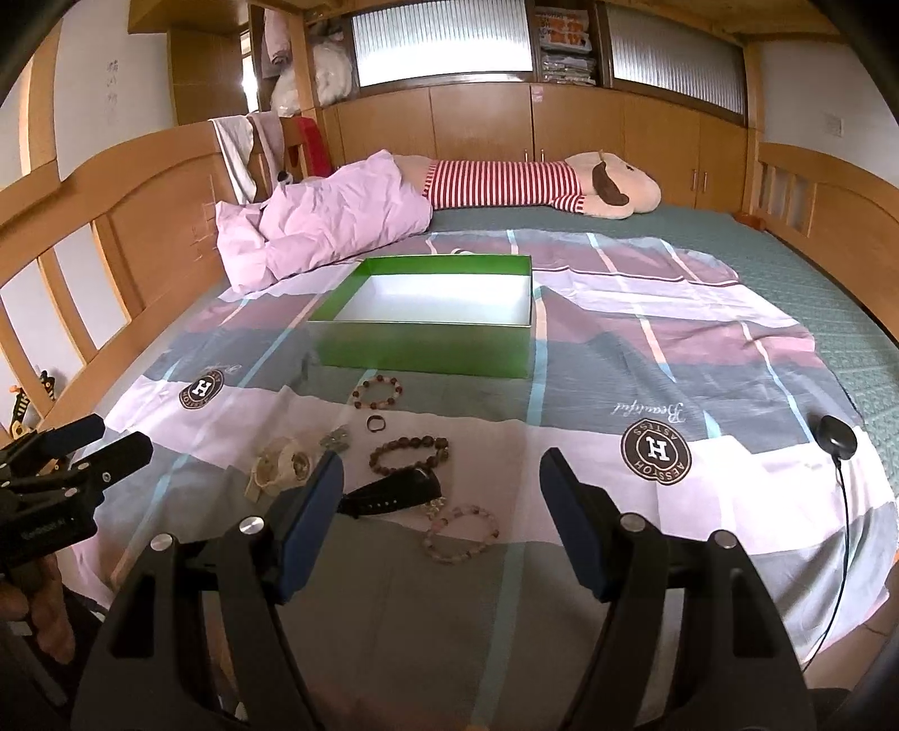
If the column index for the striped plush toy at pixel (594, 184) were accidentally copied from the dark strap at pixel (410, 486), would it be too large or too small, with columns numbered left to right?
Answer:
too small
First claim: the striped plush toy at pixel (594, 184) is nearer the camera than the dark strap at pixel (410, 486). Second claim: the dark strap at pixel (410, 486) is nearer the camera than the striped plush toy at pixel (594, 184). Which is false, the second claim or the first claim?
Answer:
the first claim
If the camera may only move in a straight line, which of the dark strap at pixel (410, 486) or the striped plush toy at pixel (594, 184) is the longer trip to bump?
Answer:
the striped plush toy
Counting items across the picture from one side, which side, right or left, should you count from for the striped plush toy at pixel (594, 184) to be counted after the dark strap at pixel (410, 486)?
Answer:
left
